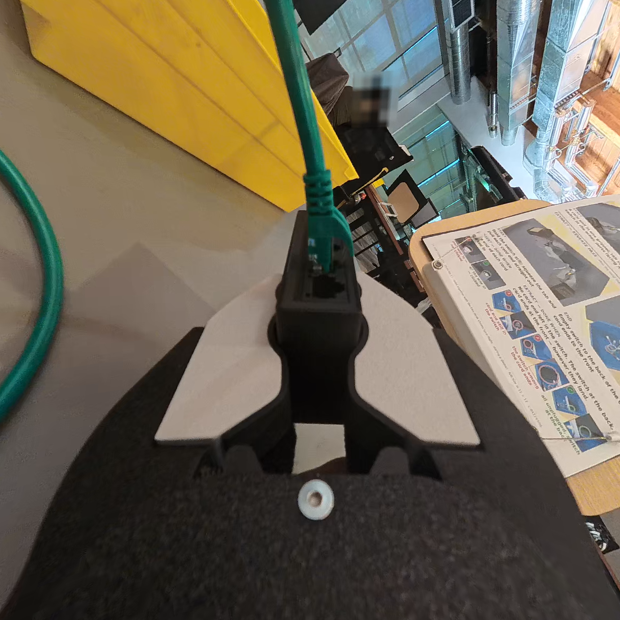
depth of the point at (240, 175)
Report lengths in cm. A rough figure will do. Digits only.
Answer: 29
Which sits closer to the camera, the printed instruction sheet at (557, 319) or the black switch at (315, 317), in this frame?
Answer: black switch
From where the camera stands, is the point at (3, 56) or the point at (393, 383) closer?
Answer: point at (393, 383)
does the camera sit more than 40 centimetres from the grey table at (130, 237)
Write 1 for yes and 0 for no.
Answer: 0
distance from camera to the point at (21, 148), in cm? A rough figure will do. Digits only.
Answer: 13
